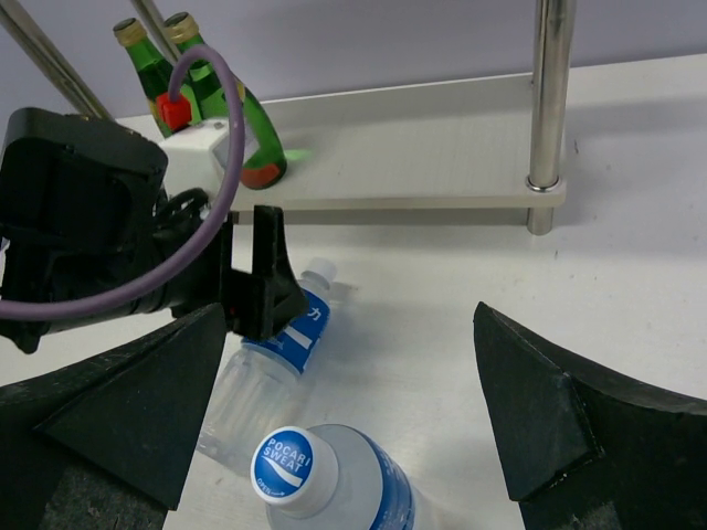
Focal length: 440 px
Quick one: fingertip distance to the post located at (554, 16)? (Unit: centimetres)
25.8 centimetres
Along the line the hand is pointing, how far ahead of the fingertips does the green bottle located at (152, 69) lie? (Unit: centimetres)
35.1 centimetres
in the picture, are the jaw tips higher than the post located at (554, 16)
no
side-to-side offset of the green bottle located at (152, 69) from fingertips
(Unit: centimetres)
left: 21.2 centimetres
